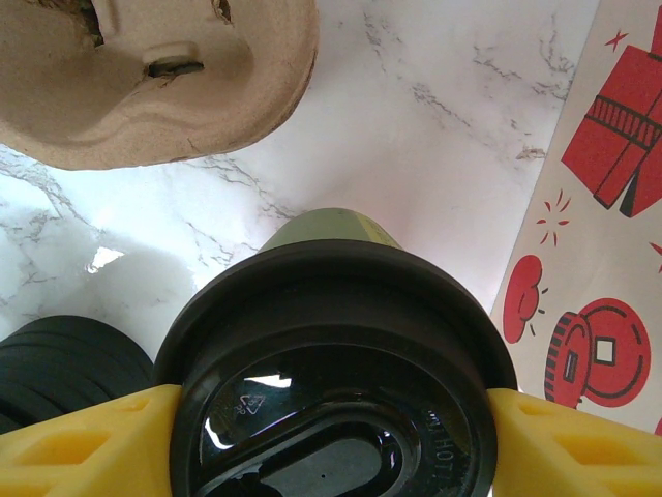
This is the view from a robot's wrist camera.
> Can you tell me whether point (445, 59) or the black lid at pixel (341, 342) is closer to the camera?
The black lid at pixel (341, 342) is closer.
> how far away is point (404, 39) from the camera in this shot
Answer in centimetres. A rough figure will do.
Close to 17 cm.
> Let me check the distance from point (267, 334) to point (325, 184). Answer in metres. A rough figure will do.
I get 0.12 m.
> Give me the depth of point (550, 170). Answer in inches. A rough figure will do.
It's roughly 7 in from the lens.
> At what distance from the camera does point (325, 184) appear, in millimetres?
Estimated at 189 mm.
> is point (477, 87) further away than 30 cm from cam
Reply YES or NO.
NO
